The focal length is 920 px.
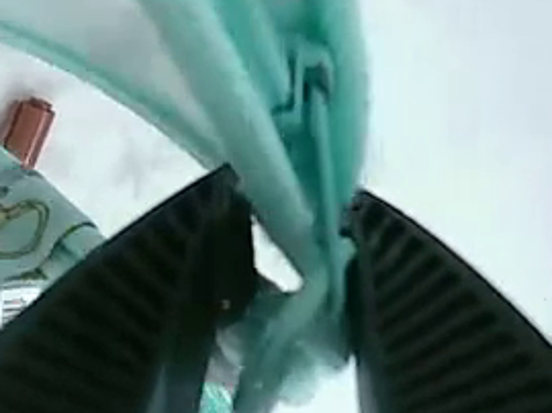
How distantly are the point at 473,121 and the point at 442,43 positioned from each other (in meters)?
0.044

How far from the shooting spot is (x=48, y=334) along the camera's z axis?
0.108 metres

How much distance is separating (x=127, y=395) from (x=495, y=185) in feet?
1.229

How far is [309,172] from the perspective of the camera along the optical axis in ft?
0.431

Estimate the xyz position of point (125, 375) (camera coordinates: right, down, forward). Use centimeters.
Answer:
(-1.6, 1.8, 10.2)

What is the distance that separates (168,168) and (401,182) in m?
0.117

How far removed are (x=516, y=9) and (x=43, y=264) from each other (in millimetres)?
322

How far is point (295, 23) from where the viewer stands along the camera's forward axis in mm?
126

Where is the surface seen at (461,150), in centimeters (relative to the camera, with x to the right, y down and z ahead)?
(8.8, -2.7, 43.5)

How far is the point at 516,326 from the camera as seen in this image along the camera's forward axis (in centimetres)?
10.6

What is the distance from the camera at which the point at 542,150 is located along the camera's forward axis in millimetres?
464

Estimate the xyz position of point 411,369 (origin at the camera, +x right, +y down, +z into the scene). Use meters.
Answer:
(0.015, 0.018, 0.102)

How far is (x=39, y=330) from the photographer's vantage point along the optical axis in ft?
0.356

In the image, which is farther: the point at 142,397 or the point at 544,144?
the point at 544,144

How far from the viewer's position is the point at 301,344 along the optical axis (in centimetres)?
13.1

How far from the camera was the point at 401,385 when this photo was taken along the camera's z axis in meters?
0.100

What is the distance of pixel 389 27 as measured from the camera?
395mm

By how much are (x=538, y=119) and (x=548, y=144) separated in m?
0.016

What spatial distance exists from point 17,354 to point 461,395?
48mm
